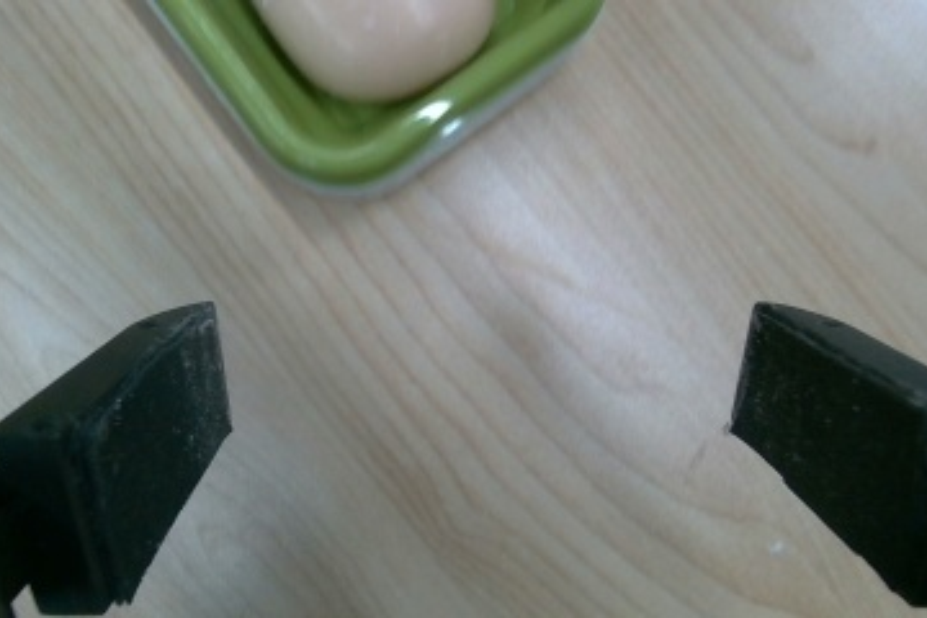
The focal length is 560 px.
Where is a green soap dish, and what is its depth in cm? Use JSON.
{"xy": [354, 148], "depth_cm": 12.5}
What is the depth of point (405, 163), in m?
0.128
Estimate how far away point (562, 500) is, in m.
0.166
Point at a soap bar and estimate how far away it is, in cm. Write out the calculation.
Pixel: (372, 47)
Endpoints: (284, 50), (477, 50)
Apparent size = 477 - 284 = 193 px
Physical size: about 4.5 cm
Distance = focal length * physical size / apparent size = 560 * 4.5 / 193 = 13.1 cm
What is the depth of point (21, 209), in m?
0.152
